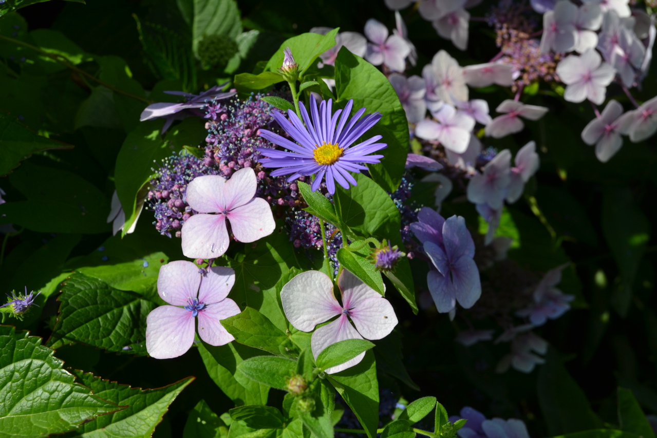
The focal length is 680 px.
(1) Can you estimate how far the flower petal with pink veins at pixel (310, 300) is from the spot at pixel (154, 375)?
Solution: 11.9 centimeters
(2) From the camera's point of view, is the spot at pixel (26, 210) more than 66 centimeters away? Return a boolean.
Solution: false
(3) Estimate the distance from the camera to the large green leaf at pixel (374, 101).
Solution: 26.1 centimeters
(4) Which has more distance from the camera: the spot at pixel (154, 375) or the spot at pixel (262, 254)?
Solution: the spot at pixel (154, 375)
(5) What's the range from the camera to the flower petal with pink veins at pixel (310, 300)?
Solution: 23.7 centimeters
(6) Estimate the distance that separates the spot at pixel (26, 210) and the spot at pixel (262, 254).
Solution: 10.3 centimeters
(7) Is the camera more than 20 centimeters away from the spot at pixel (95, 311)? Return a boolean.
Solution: true
